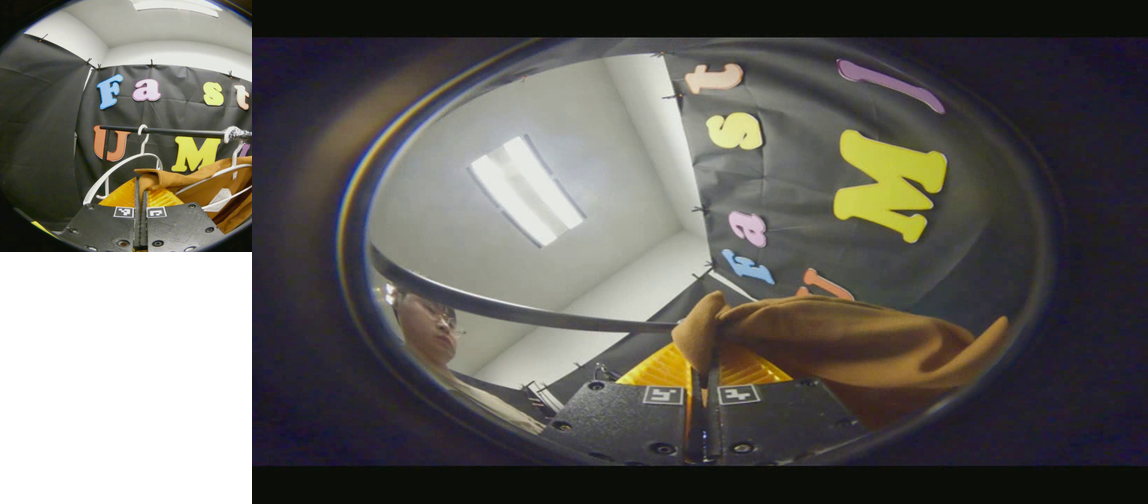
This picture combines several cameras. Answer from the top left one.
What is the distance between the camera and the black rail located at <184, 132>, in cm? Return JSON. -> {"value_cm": 21}
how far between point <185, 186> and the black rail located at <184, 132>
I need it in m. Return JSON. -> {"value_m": 0.12}
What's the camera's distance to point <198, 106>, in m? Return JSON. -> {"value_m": 0.64}
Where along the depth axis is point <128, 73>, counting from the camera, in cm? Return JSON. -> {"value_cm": 87}
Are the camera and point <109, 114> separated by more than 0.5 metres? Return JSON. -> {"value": true}
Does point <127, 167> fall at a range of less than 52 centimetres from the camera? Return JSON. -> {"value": false}
